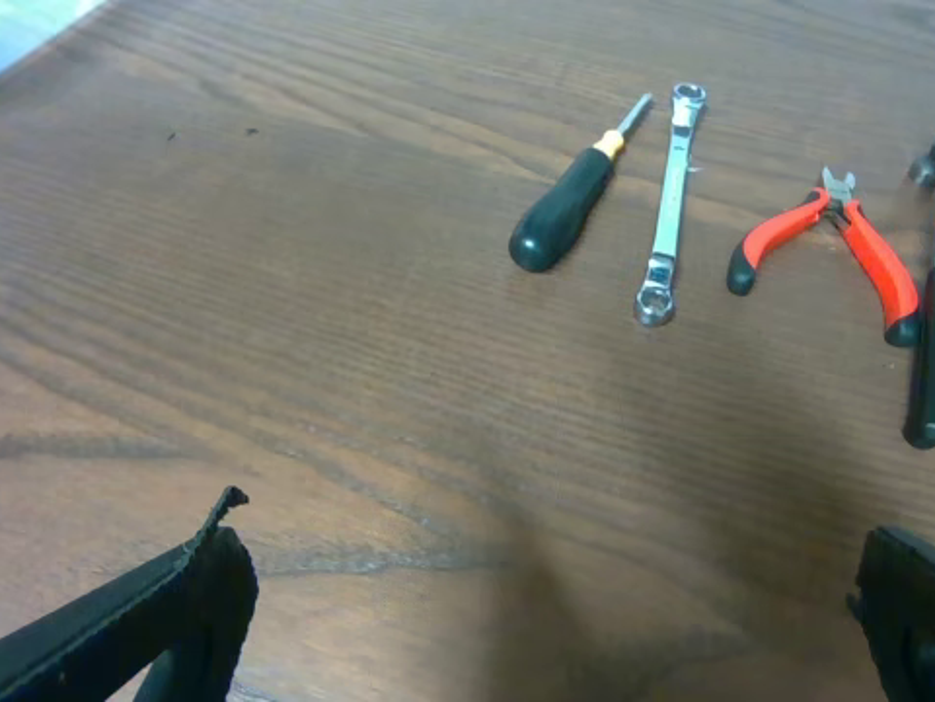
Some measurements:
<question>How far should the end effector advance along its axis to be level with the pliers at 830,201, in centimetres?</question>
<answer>23.7 cm from the fingertips.</answer>
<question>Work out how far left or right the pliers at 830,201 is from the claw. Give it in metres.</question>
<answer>0.135 m to the right, approximately.</answer>
